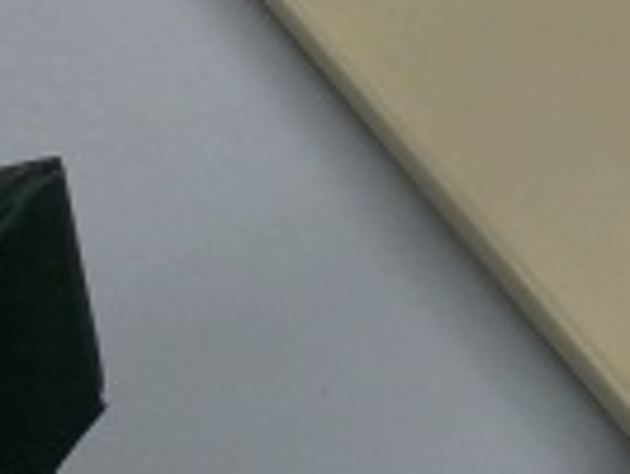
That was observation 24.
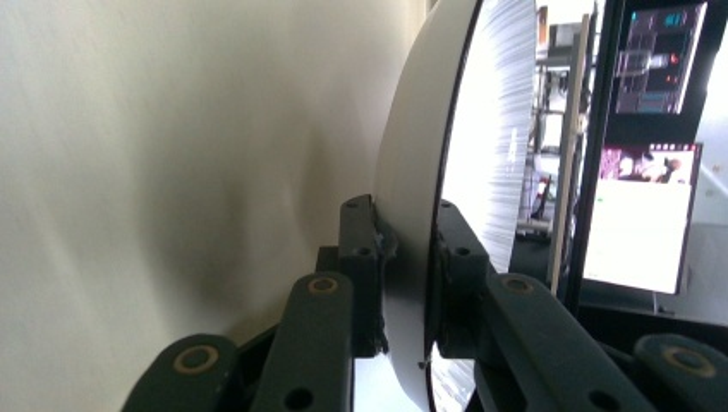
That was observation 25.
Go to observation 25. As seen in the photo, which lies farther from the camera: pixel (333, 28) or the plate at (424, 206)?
pixel (333, 28)
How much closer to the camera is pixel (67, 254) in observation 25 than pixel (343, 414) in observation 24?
94 millimetres
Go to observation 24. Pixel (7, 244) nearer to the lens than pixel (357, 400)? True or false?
true
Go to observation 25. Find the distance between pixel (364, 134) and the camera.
approximately 178 millimetres
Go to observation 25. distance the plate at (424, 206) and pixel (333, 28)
approximately 103 millimetres
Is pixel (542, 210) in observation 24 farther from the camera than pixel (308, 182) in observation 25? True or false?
true
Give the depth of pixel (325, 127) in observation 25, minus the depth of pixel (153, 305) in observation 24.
-37 millimetres
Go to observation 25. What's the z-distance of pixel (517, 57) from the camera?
approximately 193 millimetres
